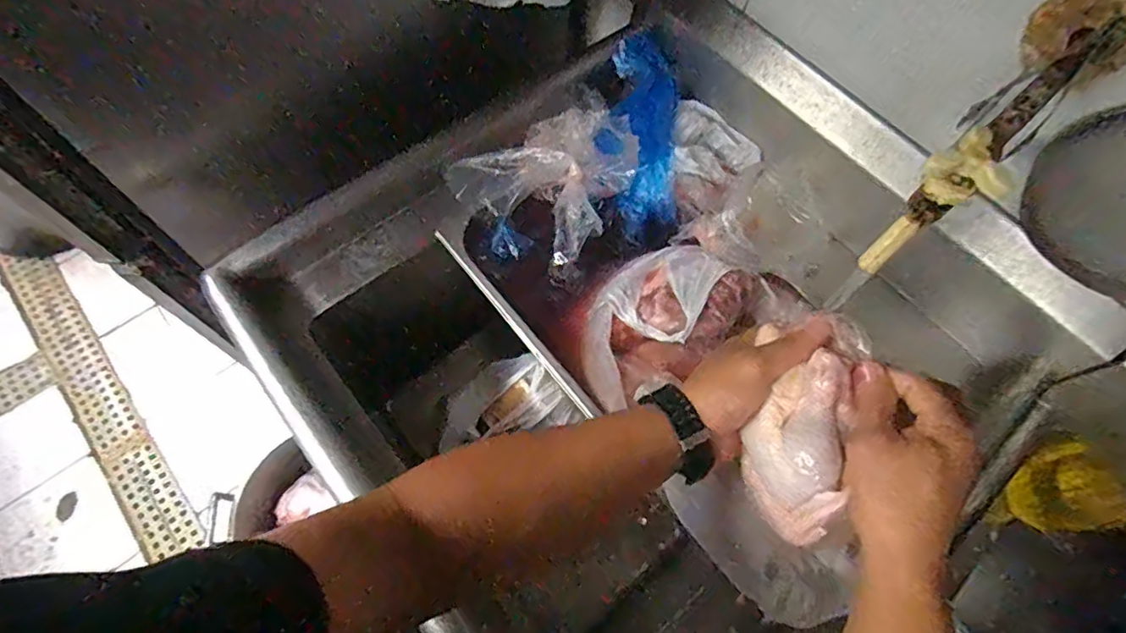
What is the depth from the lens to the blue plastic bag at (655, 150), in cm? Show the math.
Edges: (644, 30), (644, 244)
Physical span across the line of sight ≈ 28.9 cm
Apparent span = 244 - 30 = 214 px
Focal length ≈ 560 px
Distance = focal length × physical span / apparent span = 560 × 28.9 / 214 = 75.6 cm
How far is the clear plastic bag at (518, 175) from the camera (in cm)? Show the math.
Edges: (447, 168), (578, 257)
Physical span across the line of sight ≈ 20.2 cm
Apparent span = √((578 - 447)² + (257 - 168)²) = 158 px
Distance = focal length × physical span / apparent span = 560 × 20.2 / 158 = 71.6 cm
